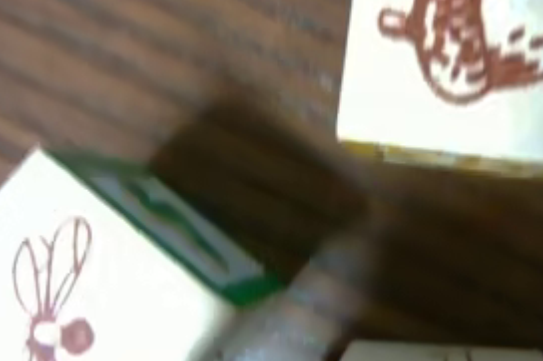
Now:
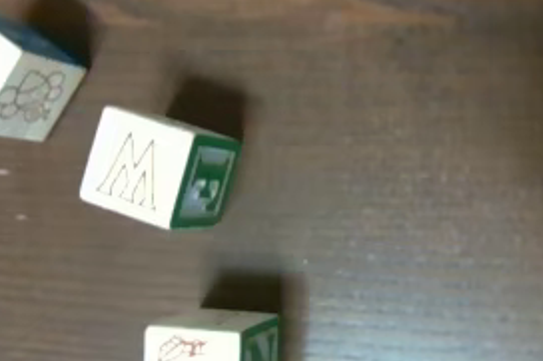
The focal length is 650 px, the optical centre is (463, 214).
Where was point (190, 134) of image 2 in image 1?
out of view
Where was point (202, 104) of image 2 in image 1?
out of view
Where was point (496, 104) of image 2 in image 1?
out of view
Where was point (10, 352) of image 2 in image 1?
out of view
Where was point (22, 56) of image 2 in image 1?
out of view
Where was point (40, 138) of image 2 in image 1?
out of view
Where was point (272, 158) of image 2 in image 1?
out of view
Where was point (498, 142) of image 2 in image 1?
out of view
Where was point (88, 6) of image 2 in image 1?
out of view
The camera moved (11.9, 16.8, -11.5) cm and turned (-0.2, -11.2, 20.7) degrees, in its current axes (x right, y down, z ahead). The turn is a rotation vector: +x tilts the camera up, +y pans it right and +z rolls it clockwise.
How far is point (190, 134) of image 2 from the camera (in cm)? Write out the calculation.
Same point in image 1: out of view, so can't triangulate
Depth ≈ 18.7 cm
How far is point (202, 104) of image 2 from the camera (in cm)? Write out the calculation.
Same point in image 1: out of view, so can't triangulate
Depth ≈ 21.8 cm
